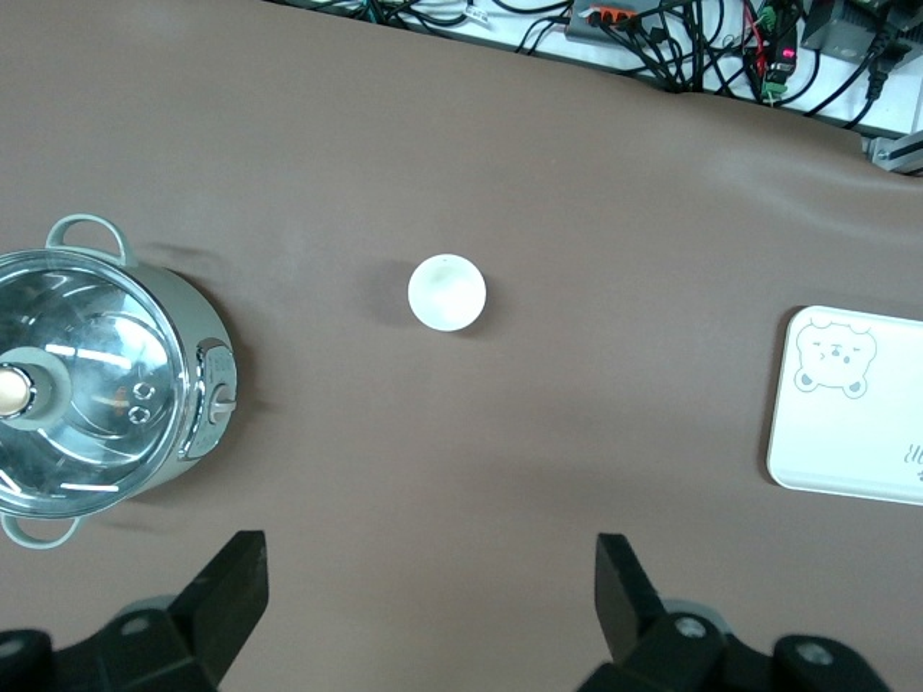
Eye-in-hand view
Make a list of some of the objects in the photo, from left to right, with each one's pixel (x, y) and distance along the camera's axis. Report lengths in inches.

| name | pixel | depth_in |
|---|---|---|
| white electric pot | [117, 375] | 21.8 |
| white round cup | [446, 291] | 22.5 |
| white rectangular tray | [848, 417] | 26.4 |

